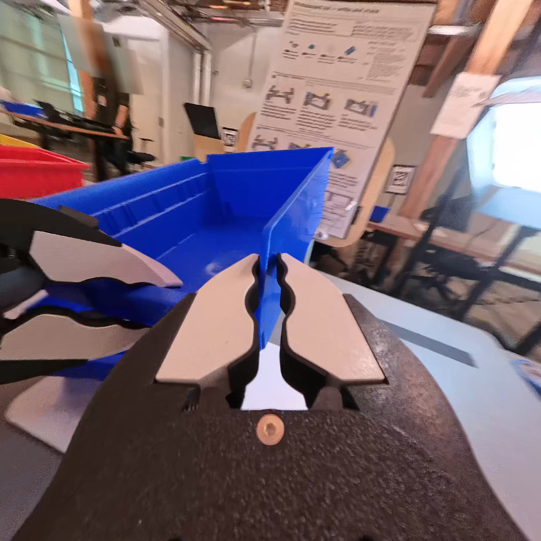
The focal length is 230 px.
Camera distance of the spot at pixel column 474, row 1? Use cm. Tell me briefly. Answer: Looks like 281.1 centimeters.
Estimate the camera's range to the spot at pixel column 252, row 324. Use cm. Tell me briefly. Answer: Somewhere near 8.1 centimeters.
Give the depth of the spot at pixel column 64, row 427 relative to the camera. Use cm. Tell me briefly. Answer: About 23.0 centimeters.
Checking: how far is the spot at pixel column 430, row 229 from my camera right now? Use cm. Tell me briefly. Answer: Maybe 134.2 centimeters.
Taking depth into account, what's the distance between the spot at pixel column 404, row 322 and the spot at pixel column 523, row 408? Use cm. Tell me briefly. Answer: roughly 22.1 centimeters
Please report the distance between the lens and the spot at pixel column 523, row 408. Use cm. Tell me briefly. Answer: It's 38.0 centimeters away.
Is the spot at pixel column 404, row 322 further back in the scene than the spot at pixel column 320, row 383? Answer yes or no. Answer: Yes.
